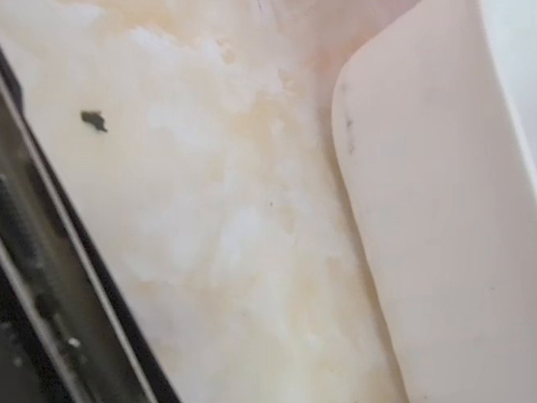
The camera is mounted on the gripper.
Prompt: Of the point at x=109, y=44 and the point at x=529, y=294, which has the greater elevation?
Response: It's the point at x=529, y=294.

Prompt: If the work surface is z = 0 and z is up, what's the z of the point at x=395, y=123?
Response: Its height is 3.1 cm.

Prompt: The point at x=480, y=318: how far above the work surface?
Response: Its height is 3.9 cm.

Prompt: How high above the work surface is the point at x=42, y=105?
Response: It's 0.0 cm up.

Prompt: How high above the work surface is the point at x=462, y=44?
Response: Its height is 5.8 cm.

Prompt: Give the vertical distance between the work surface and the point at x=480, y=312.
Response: Its height is 4.0 cm.

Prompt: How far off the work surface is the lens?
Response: The camera is at 10.5 cm.

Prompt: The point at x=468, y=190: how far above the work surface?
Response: Its height is 4.7 cm.

